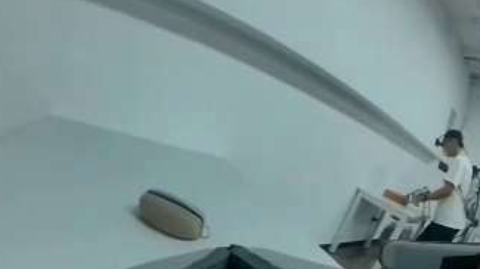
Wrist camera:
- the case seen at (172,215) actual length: 18 cm
